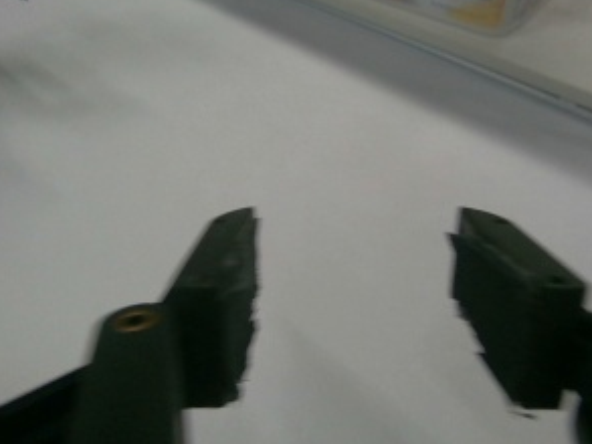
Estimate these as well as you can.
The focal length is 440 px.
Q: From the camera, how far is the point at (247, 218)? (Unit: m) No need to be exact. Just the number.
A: 0.10
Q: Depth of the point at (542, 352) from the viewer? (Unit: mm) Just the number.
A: 71
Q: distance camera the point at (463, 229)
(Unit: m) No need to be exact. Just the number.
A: 0.09
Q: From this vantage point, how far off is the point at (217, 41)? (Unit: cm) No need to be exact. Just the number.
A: 33
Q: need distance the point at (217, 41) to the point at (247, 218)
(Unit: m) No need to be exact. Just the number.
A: 0.27
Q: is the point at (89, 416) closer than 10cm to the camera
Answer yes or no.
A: yes
